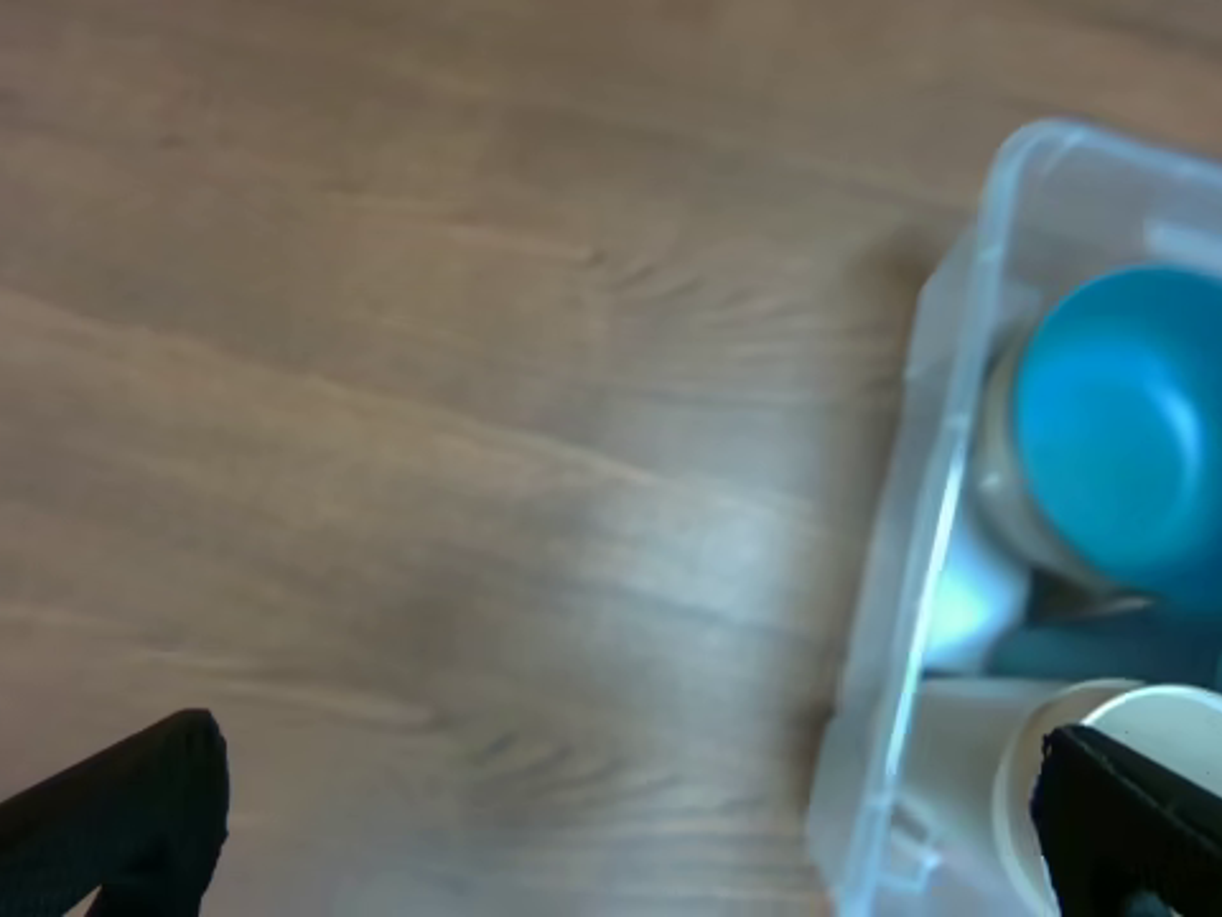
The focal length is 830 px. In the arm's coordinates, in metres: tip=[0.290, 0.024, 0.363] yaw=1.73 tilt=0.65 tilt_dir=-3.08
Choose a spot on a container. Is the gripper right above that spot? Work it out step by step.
Container: pixel (1103, 202)
Spot straight below the gripper: (585, 647)
Error right in the image ≈ 0.252 m
Error up in the image ≈ 0.224 m
Image right, in the arm's axes = (cos(yaw), sin(yaw)) = (cos(1.73), sin(1.73)) = (-0.159, 0.987)
Image up, in the arm's axes = (-sin(yaw), cos(yaw)) = (-0.987, -0.159)
Move = error right * image right + error up * image up = 0.252 * (-0.159, 0.987) + 0.224 * (-0.987, -0.159) = (-0.261, 0.213) m
New position = tip + move = (0.290, 0.024) + (-0.261, 0.213) = (0.029, 0.237) m
Length of the move = sqrt((-0.261)^2 + 0.213^2) = 0.337 m
Lined up (within 0.02 m)? 0.337 >= 0.02, so no
